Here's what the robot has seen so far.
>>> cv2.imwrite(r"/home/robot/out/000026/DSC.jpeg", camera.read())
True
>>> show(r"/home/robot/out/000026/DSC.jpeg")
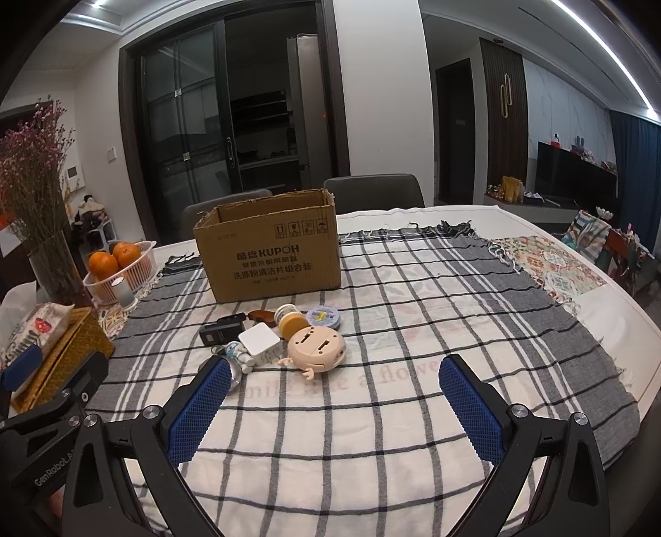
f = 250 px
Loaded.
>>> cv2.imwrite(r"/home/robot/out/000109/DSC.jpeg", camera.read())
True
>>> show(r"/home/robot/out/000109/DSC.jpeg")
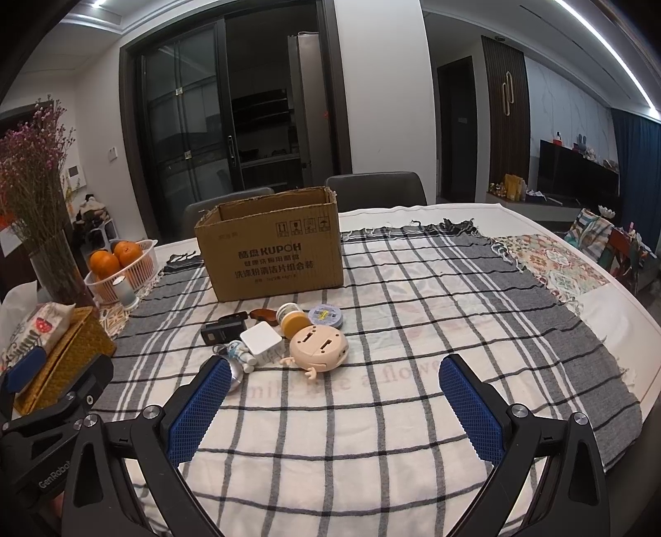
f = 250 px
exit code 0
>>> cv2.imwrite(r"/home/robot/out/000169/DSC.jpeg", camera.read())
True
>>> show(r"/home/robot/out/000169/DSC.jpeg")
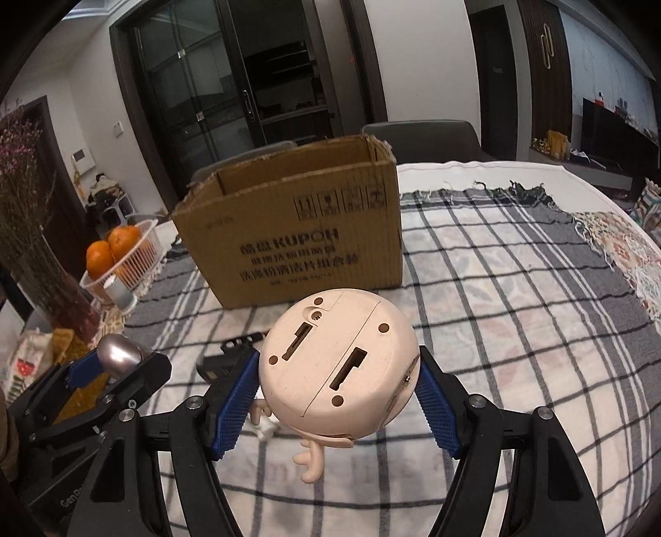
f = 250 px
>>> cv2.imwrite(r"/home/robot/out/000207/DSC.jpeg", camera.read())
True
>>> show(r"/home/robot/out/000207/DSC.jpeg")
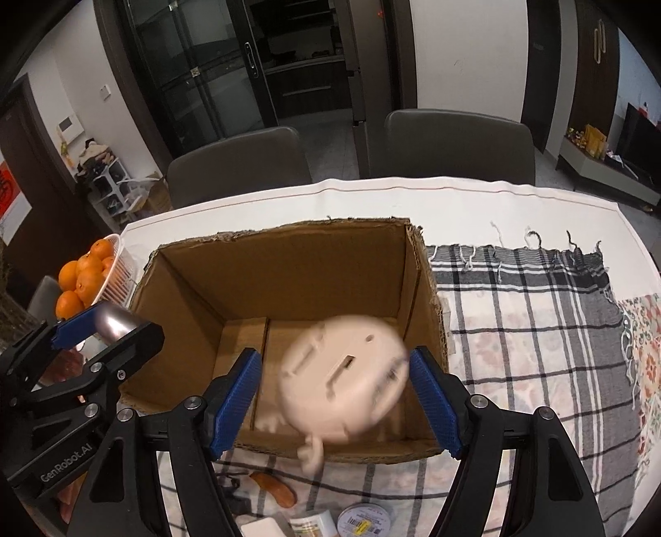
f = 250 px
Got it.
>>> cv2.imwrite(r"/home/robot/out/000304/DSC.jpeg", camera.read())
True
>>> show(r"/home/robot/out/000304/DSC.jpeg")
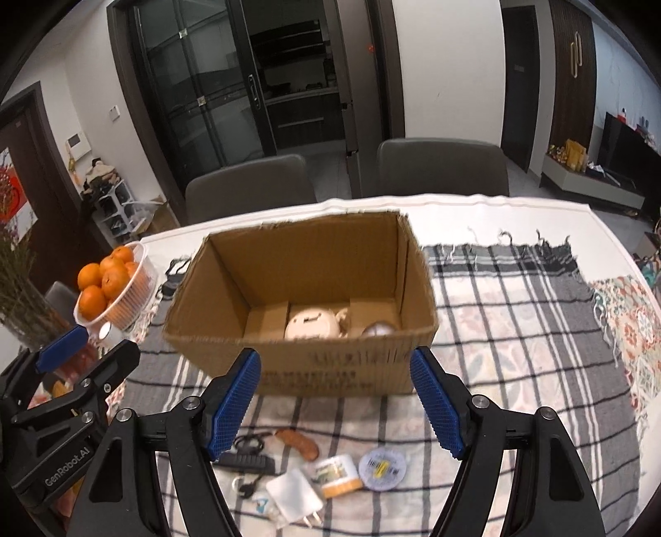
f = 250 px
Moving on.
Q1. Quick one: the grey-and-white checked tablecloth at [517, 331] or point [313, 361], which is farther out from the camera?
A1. the grey-and-white checked tablecloth at [517, 331]

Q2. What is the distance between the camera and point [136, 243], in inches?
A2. 19 inches

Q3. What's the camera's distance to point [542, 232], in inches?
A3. 16 inches

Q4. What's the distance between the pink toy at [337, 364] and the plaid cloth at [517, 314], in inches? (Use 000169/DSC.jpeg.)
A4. 10 inches

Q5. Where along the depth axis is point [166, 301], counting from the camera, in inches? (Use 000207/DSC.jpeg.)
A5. 8 inches

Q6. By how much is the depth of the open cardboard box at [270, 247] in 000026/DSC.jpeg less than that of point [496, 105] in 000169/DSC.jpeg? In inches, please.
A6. 64 inches

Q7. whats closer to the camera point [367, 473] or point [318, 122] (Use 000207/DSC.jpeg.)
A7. point [367, 473]

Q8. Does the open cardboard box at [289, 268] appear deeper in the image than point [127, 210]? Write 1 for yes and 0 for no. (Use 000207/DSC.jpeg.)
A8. 0

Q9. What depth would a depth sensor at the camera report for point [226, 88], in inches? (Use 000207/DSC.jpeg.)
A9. 38 inches

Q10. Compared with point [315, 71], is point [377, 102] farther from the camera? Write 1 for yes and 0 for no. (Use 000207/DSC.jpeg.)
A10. 0

